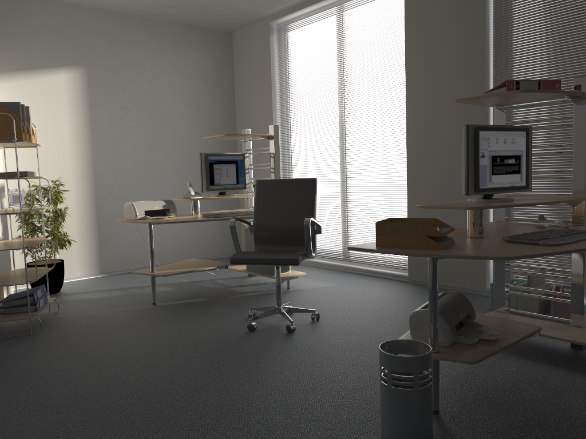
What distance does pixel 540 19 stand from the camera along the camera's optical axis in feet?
12.6

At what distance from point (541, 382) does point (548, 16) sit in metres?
2.74

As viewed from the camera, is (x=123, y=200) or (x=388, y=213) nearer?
(x=388, y=213)

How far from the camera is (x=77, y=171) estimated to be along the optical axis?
556 cm

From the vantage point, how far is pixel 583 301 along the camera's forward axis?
9.57 feet

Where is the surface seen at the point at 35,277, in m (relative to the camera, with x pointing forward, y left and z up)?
(3.75, 1.91, -0.43)

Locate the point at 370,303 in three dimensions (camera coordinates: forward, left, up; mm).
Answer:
(4153, -635, -691)

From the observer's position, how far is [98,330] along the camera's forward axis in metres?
3.68

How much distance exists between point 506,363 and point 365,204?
2.89m

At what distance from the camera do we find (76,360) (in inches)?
121

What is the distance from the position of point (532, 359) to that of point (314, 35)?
4.34 metres

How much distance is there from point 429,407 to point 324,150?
4204 millimetres

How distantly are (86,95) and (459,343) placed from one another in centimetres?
486

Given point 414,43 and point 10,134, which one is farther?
point 414,43

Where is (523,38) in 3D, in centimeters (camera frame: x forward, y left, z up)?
(395, -180, 142)

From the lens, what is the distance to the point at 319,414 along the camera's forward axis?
2.28 m

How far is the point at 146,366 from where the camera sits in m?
2.93

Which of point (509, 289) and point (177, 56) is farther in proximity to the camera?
point (177, 56)

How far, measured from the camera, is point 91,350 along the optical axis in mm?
3241

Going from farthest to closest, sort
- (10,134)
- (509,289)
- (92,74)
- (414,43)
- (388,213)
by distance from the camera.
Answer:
1. (92,74)
2. (388,213)
3. (414,43)
4. (10,134)
5. (509,289)

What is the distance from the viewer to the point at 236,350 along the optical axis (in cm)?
315

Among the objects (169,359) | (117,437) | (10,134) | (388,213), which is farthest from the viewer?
(388,213)

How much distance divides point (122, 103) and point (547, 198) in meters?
4.68
